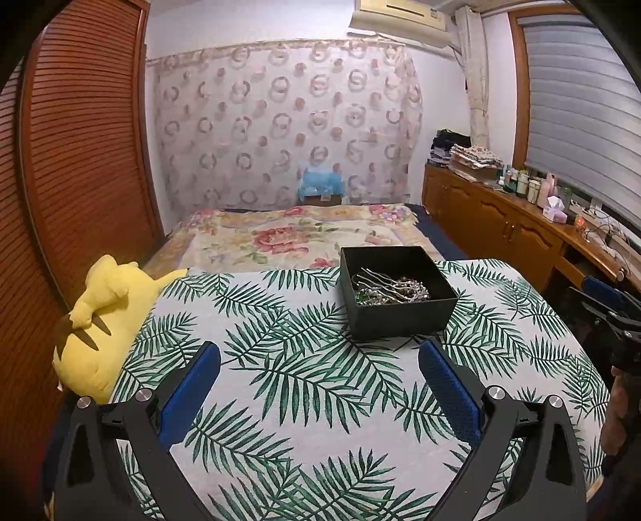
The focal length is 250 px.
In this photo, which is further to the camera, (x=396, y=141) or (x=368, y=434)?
(x=396, y=141)

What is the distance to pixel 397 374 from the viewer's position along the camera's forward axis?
246 millimetres

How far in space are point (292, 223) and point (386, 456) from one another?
1.226 metres

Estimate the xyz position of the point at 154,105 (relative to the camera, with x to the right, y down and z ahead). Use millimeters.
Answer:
(-1445, -1460, 1400)

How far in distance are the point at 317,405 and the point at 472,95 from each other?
243.0 centimetres

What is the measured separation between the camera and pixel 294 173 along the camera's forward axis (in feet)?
6.506

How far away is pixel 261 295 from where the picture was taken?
0.359 meters

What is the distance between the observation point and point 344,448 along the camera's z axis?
0.590 ft

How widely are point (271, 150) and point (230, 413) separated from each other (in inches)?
79.92

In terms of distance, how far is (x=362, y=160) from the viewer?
1967 millimetres

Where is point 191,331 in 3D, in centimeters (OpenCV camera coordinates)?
(-17.4, 7.9, 29.3)

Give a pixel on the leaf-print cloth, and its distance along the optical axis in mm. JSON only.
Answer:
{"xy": [305, 385], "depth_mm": 238}

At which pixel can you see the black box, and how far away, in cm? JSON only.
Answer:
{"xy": [395, 317], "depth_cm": 26.7}

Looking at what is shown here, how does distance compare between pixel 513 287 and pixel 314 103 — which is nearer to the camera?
pixel 513 287

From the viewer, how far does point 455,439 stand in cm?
17.2

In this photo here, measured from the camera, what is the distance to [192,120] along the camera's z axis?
5.145 feet

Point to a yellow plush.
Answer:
(108, 317)

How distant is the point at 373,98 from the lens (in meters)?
1.663

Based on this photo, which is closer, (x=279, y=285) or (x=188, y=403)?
(x=188, y=403)

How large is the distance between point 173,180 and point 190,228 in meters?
1.067
